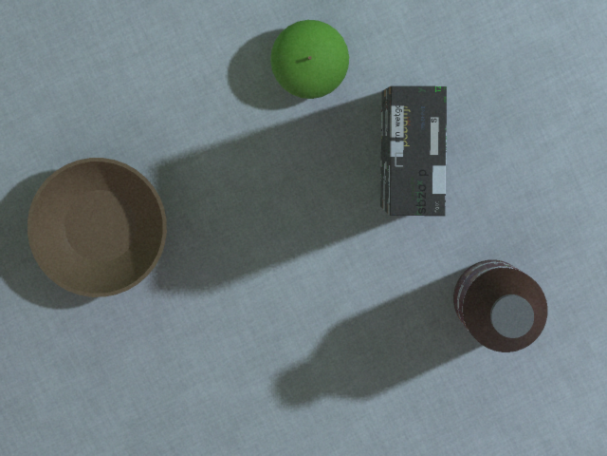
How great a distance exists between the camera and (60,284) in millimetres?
1771

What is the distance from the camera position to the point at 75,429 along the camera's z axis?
180.9 cm

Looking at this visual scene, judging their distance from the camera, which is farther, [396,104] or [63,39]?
[63,39]

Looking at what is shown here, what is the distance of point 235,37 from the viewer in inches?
70.74

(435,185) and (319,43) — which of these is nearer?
(435,185)

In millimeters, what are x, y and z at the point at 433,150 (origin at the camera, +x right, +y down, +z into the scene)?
(91, -54, 1602)

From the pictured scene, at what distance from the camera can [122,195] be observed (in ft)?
5.894

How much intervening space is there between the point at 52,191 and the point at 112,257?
2.78 inches

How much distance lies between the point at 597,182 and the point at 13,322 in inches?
18.50

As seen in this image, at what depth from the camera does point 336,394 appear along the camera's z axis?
180.8 cm

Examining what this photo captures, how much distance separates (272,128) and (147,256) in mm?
140

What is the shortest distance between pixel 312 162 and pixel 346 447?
0.225m

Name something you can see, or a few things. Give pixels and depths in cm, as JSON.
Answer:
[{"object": "box", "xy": [413, 150], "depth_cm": 160.2}]

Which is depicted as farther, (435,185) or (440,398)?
(440,398)

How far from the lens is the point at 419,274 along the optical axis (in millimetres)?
1804

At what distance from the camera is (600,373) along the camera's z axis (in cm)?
180.7

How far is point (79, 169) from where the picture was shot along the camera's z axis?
1777 millimetres

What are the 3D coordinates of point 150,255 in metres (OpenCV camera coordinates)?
(-0.119, 0.021, 1.782)
